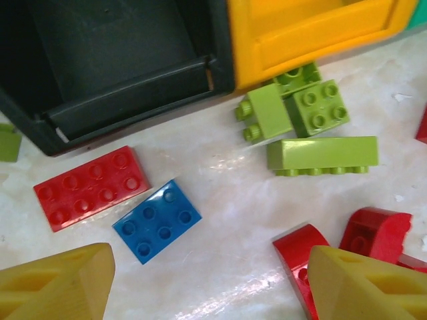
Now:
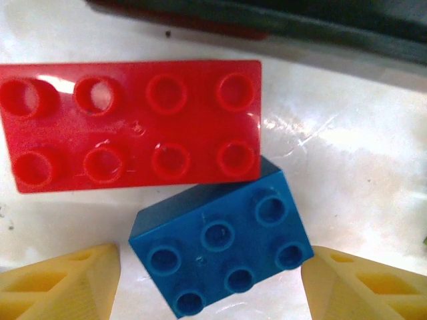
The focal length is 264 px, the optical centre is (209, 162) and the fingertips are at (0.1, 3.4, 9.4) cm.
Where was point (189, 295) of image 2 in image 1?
[143, 245]
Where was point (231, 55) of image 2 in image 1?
[119, 142]
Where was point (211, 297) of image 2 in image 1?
[154, 245]
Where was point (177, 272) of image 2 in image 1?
[135, 234]
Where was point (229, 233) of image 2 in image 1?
[153, 210]
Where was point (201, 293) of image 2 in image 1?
[148, 243]
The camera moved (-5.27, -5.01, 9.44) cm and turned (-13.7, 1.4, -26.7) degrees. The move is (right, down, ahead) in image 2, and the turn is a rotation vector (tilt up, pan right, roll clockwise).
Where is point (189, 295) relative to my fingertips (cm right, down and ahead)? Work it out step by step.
Same point in image 1: (143, 245)
Lens distortion: small
Without the rotation = (143, 245) rotated by (13.7, -1.4, 26.7) degrees = (123, 143)
Disparity in y = 143 - 295 = -152 px
Pixels from centre = 143 - 162 = -19 px
Depth = (focal length × move down - pixels from centre × move ahead) / disparity = (264 × (-5.01) - (-19) × 9.44) / (-152) = (-1322.64 - (-179.36)) / (-152) = -1143.28 / (-152) = 7.5 cm
Right of the camera = (x - centre x) × depth / focal length = (189 - 209) × 7.5 / 264 = -0.6 cm
Down from the camera = (y - centre y) × depth / focal length = (295 - 162) × 7.5 / 264 = 3.8 cm
From the fingertips = (right, down, depth) - fingertips = (-0.6, 3.8, 7.5) - (0.1, 3.4, 9.4) = (-0.7, 0.4, -1.9) cm
If I closed now, would that point be between the fingertips? yes
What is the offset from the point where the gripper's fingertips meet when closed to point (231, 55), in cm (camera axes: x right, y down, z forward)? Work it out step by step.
Same point in image 1: (119, 142)
Lens distortion: small
Without the rotation = (119, 142) rotated by (13.7, -1.4, 26.7) degrees = (141, 34)
Disparity in x = 141 - 231 = -90 px
Pixels from centre = 141 - 209 = -68 px
Depth = (focal length × move right - pixels from centre × move ahead) / disparity = (264 × (-5.27) - (-68) × 9.44) / (-90) = (-1391.28 - (-641.92)) / (-90) = -749.36 / (-90) = 8.3 cm
Right of the camera = (x - centre x) × depth / focal length = (231 - 209) × 8.3 / 264 = 0.7 cm
Down from the camera = (y - centre y) × depth / focal length = (55 - 162) × 8.3 / 264 = -3.4 cm
From the fingertips = (right, down, depth) - fingertips = (0.7, -3.4, 8.3) - (0.1, 3.4, 9.4) = (0.6, -6.8, -1.1) cm
If I closed now, would that point be between the fingertips? no
